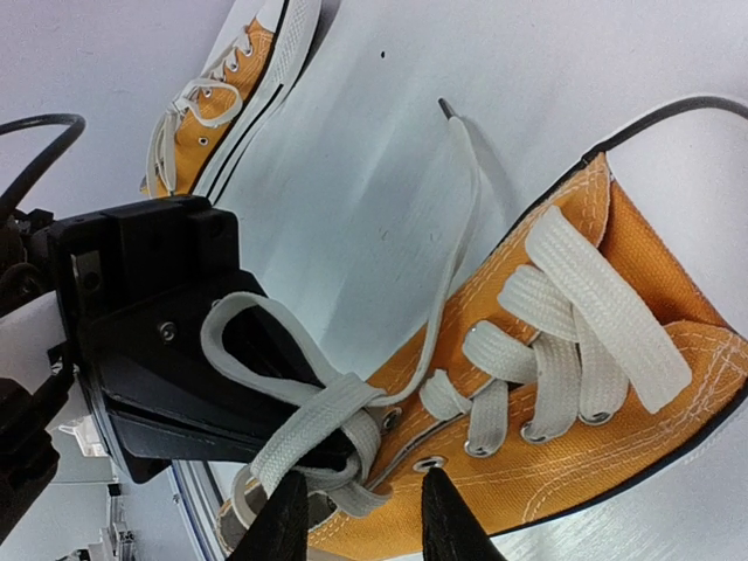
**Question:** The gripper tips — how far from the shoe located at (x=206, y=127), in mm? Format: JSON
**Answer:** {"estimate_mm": 304}

